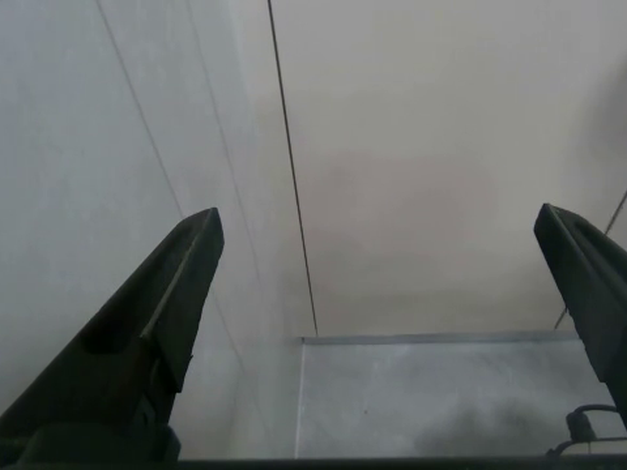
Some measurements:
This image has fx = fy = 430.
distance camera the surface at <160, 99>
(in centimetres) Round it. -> 23 centimetres.
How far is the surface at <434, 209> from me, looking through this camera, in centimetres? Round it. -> 50 centimetres.
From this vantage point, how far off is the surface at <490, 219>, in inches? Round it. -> 20 inches.
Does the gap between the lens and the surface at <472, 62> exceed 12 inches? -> Yes.
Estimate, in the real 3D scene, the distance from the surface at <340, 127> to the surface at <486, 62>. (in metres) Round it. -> 0.15 metres.
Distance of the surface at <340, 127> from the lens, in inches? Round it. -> 17 inches.
